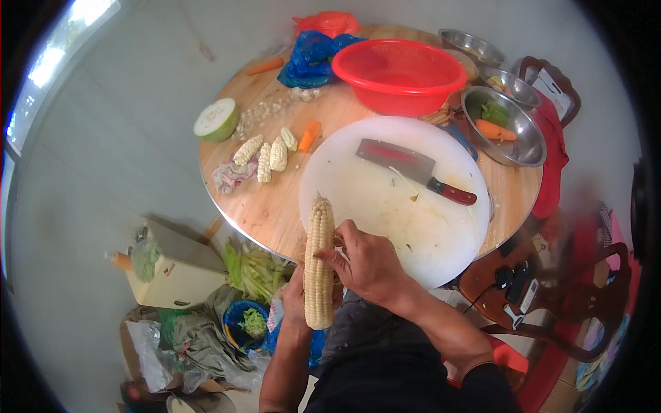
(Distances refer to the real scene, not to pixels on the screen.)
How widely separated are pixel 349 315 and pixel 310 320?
172mm

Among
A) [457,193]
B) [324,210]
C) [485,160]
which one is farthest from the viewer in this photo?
[485,160]

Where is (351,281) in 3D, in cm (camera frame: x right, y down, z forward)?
(3.8, 9.4, 27.0)

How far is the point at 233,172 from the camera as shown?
1.680 ft

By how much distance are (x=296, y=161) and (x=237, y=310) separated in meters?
0.745

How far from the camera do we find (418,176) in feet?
1.354

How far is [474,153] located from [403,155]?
0.686 feet

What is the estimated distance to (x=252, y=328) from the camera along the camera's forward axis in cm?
88.3

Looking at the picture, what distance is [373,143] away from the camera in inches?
18.49

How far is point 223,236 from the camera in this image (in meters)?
1.097

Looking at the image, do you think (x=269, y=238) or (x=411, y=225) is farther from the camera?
(x=269, y=238)

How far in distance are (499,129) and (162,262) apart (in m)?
1.270

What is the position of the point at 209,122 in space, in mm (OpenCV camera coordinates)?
(-341, -267, 531)

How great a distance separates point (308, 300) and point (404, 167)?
32.9cm

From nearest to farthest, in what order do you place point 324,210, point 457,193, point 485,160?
point 324,210 < point 457,193 < point 485,160

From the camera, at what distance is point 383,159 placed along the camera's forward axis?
0.447 m

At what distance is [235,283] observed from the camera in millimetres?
972

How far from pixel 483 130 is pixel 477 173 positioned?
0.511ft

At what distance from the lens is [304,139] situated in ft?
1.741

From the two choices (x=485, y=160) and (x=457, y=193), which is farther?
(x=485, y=160)

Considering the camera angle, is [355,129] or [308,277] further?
[355,129]

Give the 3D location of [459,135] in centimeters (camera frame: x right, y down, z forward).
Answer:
(36.8, -20.5, 46.1)

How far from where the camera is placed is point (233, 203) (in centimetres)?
51.2
